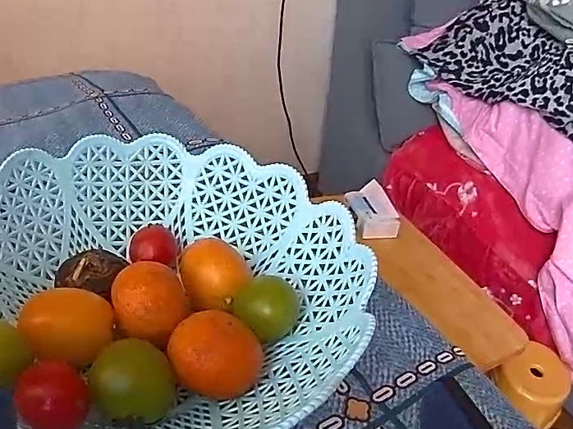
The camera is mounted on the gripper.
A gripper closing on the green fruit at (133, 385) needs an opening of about 3.5 centimeters.
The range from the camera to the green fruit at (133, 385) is 18.3 centimeters.
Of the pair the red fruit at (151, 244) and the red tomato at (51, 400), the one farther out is the red fruit.
